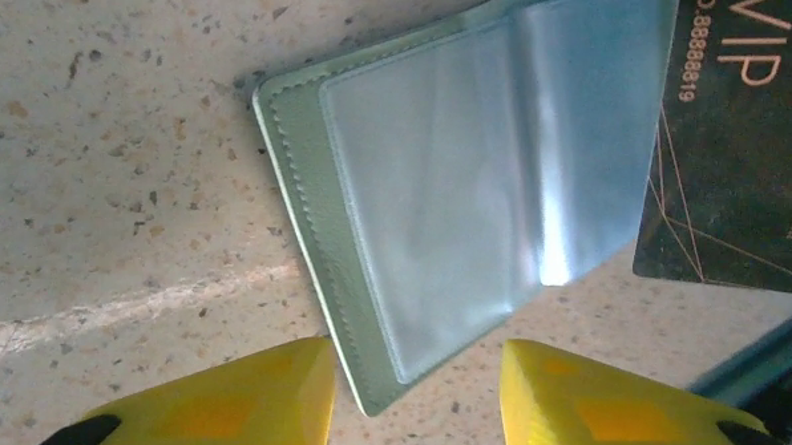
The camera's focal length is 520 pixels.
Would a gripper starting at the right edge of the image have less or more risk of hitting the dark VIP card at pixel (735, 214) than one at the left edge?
More
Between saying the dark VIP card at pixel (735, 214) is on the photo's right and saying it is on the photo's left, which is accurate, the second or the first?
The first
